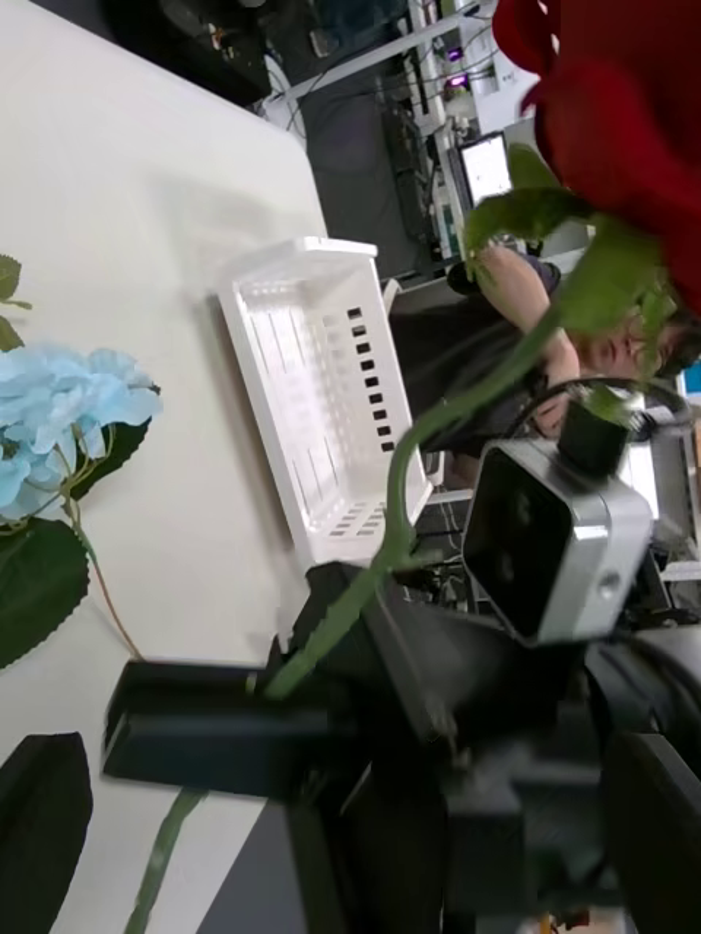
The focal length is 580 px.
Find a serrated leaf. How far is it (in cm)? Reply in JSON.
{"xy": [43, 575], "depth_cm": 29.8}
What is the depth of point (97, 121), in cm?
49.3
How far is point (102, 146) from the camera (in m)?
0.494
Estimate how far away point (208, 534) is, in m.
0.549
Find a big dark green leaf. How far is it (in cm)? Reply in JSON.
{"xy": [124, 442], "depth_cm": 34.6}
